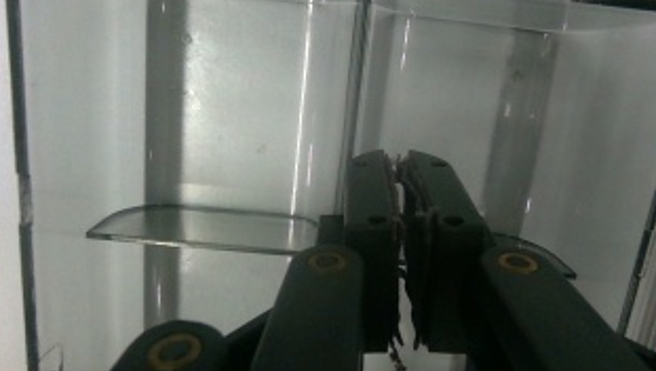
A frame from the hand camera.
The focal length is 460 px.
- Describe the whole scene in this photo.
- A dark two-fingered gripper with yellowish rings at its joints reaches in from the bottom of the view. Behind it are clear, shiny panels with a vertical divider, and a thin transparent piece with rounded corners sits partly behind the fingers. The surroundings are mostly grey and white.
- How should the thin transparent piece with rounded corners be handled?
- Hold it gently by its edge and avoid squeezing or knocking it, as it could scratch or crack.
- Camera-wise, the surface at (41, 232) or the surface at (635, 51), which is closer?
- The closer one is the surface at (41, 232).
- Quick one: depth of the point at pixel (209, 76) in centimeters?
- Looks like 12.3cm.
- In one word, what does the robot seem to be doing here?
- Reaching
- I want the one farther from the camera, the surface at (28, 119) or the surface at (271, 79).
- Looks like the surface at (271, 79).
